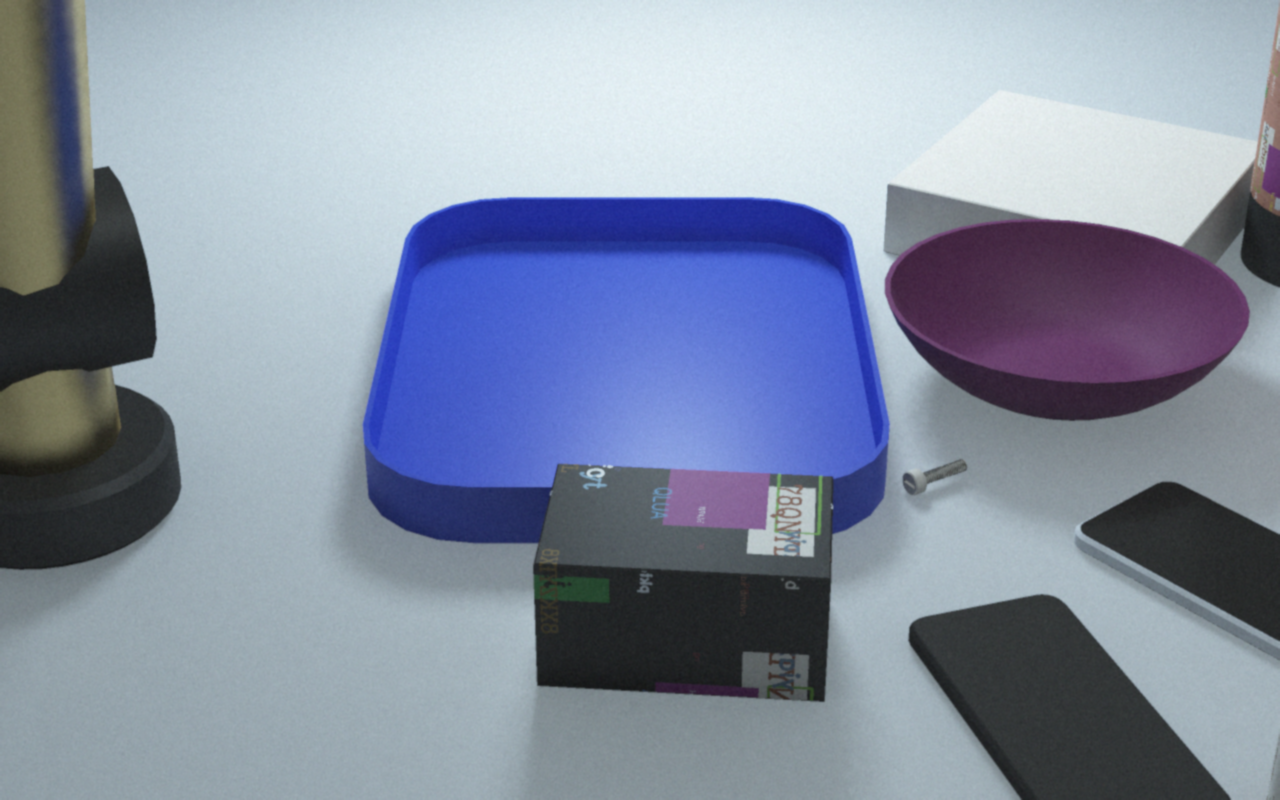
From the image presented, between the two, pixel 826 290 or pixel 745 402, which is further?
pixel 826 290

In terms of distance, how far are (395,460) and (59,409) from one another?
0.158 metres

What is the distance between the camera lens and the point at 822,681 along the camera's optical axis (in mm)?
813

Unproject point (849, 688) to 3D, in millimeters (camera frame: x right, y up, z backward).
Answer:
(83, -114, -826)

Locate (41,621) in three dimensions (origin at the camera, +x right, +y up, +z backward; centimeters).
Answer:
(-24.8, -9.2, -86.6)

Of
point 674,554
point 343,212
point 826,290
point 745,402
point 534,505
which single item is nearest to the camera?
point 674,554

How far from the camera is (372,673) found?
0.835 metres

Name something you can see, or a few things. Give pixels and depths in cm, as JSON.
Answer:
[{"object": "bowl", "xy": [1065, 315], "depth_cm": 108.3}, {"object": "bolt", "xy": [921, 479], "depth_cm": 94.3}]

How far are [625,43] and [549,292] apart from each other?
0.391 metres

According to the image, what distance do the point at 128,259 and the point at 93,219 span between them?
2.1 cm

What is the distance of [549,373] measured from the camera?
1.042 meters

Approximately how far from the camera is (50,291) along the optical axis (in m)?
0.853

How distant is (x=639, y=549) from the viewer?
0.806 meters

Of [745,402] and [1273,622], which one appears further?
[745,402]

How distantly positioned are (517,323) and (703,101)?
33.3 cm

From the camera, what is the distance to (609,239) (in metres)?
1.173

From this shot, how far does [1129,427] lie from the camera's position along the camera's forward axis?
1001 mm

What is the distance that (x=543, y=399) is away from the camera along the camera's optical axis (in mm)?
1019
